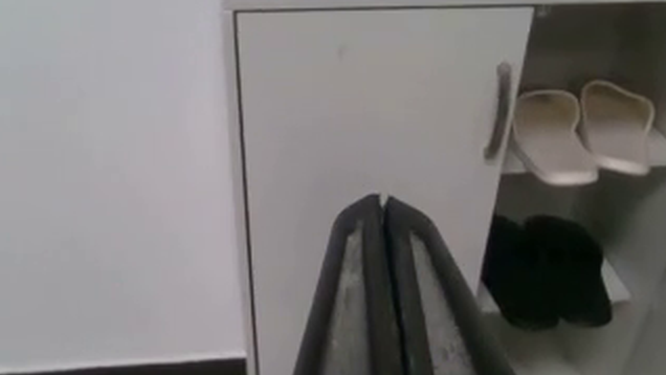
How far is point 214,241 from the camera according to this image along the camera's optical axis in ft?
3.14

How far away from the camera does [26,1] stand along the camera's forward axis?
75.5cm

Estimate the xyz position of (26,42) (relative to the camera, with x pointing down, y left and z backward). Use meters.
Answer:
(-0.159, 0.341, -0.778)

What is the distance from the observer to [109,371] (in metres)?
1.05

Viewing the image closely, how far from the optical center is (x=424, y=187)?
2.049ft

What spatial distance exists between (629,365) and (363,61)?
1.812 feet

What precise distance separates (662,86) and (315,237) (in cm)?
43.9

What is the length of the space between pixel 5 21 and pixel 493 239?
2.063 feet

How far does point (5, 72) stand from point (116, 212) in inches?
8.62

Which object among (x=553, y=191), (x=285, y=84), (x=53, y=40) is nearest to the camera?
(x=285, y=84)

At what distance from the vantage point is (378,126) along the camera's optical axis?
58.3cm

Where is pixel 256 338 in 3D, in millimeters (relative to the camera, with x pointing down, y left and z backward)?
(152, 77, -683)

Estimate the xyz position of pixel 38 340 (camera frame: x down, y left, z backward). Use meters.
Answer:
(0.229, 0.440, -1.010)

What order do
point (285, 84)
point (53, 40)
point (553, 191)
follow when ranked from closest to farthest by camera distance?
point (285, 84) < point (53, 40) < point (553, 191)

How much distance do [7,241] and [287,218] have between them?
49.4 centimetres

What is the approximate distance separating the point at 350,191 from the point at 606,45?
1.492 ft

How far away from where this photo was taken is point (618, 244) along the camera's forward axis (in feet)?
2.88

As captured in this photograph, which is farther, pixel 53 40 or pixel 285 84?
pixel 53 40

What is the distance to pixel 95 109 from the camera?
2.721 feet

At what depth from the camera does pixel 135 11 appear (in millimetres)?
776

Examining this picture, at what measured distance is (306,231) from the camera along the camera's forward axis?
24.77 inches

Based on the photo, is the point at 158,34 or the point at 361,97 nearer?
the point at 361,97
